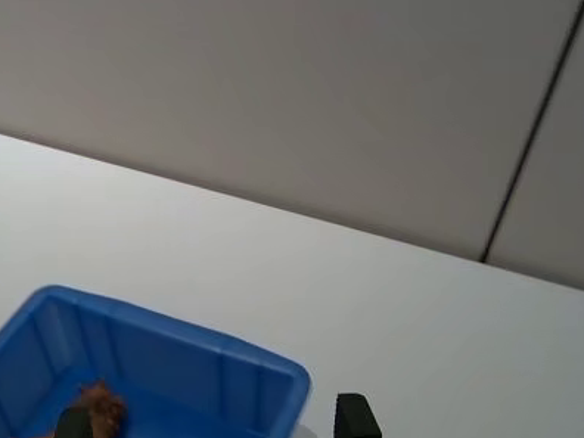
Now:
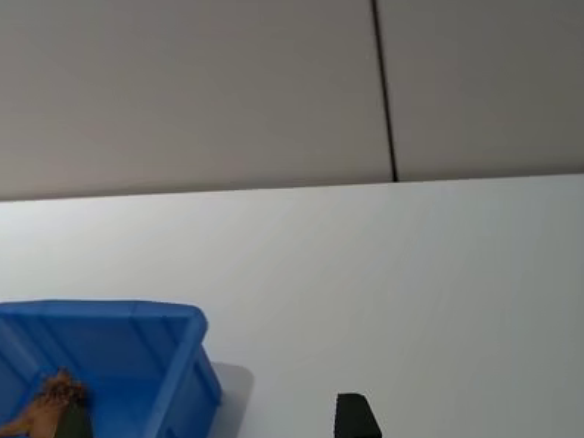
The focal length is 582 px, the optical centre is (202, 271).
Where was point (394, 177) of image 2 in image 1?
[483, 257]
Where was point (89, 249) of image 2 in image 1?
[139, 234]
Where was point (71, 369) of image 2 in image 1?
[112, 376]
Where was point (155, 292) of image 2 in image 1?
[212, 309]
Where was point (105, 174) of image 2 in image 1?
[169, 153]
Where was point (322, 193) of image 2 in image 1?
[407, 252]
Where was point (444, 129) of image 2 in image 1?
[559, 229]
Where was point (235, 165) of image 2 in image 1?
[318, 191]
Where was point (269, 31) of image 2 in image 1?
[420, 70]
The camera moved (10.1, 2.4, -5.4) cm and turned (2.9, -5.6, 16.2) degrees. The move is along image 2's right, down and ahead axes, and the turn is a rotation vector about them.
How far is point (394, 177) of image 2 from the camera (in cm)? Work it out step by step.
In image 1: (483, 257)
Lens distortion: small
Corrected for the turn = (483, 257) rotated by (-2.9, 5.6, -16.2) degrees = (543, 196)
Shift in x = 543 - 394 = 149 px
Pixels from centre = 543 - 202 = 341 px
Depth = (focal length × move right - pixels from centre × move ahead) / shift = (582 × 10.1 - 341 × (-5.4)) / 149 = (5878.2 - (-1841.4)) / 149 = 7719.6 / 149 = 51.8 cm
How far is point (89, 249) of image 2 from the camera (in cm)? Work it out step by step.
In image 1: (139, 234)
Lens distortion: small
Corrected for the turn = (139, 234) rotated by (-2.9, 5.6, -16.2) degrees = (192, 274)
Shift in x = 192 - 89 = 103 px
Pixels from centre = 192 - 202 = -10 px
Depth = (focal length × move right - pixels from centre × move ahead) / shift = (582 × 10.1 - (-10) × (-5.4)) / 103 = (5878.2 - 54) / 103 = 5824.2 / 103 = 56.5 cm
